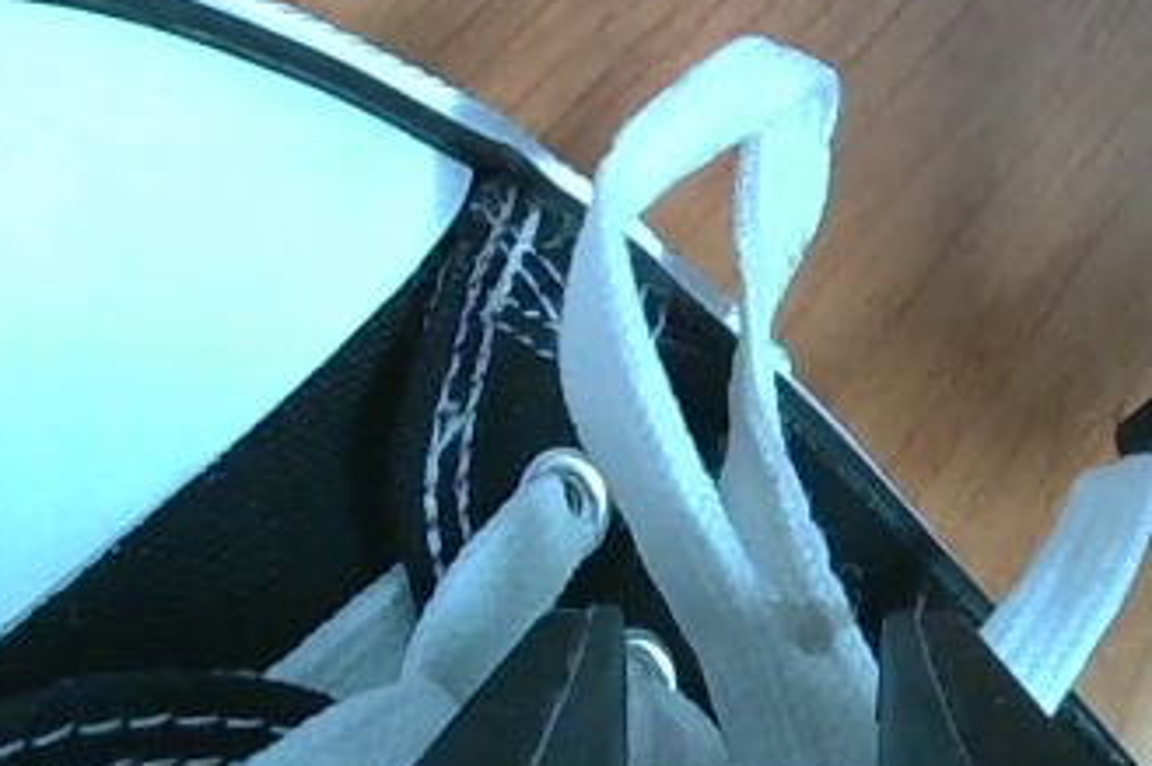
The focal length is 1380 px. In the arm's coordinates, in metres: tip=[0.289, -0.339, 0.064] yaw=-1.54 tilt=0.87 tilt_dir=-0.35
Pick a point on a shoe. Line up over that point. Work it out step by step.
Shoe: pixel (187, 459)
Going straight down, the gripper lands at: (757, 699)
Offset right in the image ≈ -0.039 m
Offset up in the image ≈ 0.016 m
Image right, in the arm's axes = (cos(yaw), sin(yaw)) = (cos(-1.54), sin(-1.54)) = (0.031, -1.000)
Image up, in the arm's axes = (-sin(yaw), cos(yaw)) = (1.000, 0.031)
Move = offset right · image right + offset up · image up = -0.039 · (0.031, -1.000) + 0.016 · (1.000, 0.031) = (0.015, 0.039) m
Goal = tip + move = (0.289, -0.339) + (0.015, 0.039) = (0.304, -0.300) m
Distance to move = √(0.015² + 0.039²) = 0.042 m
Lined up before moving (within 0.02 m)? 0.042 ≥ 0.02, so no
